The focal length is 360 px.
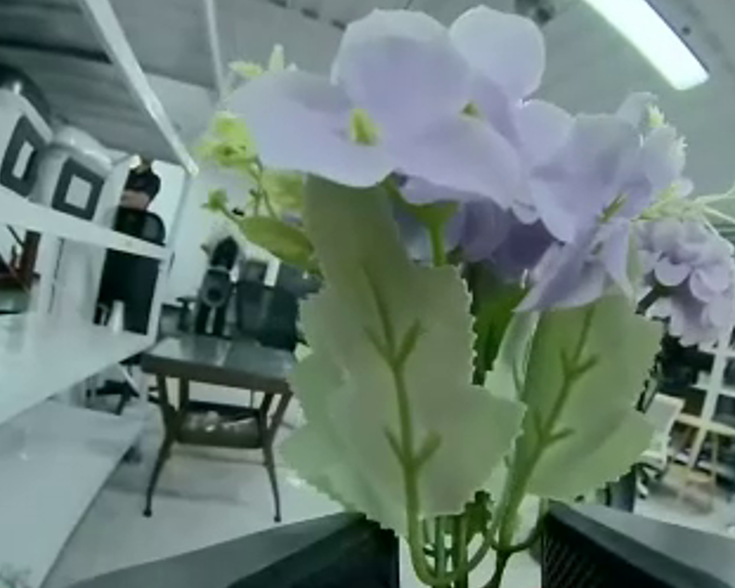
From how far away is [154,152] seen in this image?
1.557 meters

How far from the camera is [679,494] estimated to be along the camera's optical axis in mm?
1989

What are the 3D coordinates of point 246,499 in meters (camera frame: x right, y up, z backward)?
(-0.620, -0.959, -1.584)

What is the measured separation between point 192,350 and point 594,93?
2987mm

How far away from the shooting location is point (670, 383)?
294.4 cm

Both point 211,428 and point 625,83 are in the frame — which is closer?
point 211,428

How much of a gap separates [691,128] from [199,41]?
312.5 centimetres

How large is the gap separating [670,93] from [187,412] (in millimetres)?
3452

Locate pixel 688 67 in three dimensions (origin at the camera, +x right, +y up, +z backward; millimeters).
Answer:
(1464, 1197, -1163)

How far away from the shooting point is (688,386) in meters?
2.770

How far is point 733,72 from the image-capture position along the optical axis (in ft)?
3.702

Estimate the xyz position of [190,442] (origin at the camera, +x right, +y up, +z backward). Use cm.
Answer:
(-75.9, -59.0, -140.8)

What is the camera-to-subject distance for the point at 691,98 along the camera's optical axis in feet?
5.421

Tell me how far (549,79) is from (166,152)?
2.447 metres

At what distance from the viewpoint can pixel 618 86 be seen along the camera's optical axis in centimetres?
195.1

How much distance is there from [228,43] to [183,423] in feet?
10.169

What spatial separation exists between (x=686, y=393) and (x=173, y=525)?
14.717 feet

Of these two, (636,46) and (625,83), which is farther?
(625,83)

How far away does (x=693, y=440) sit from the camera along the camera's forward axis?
2263 mm

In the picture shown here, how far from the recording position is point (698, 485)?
214.8 centimetres
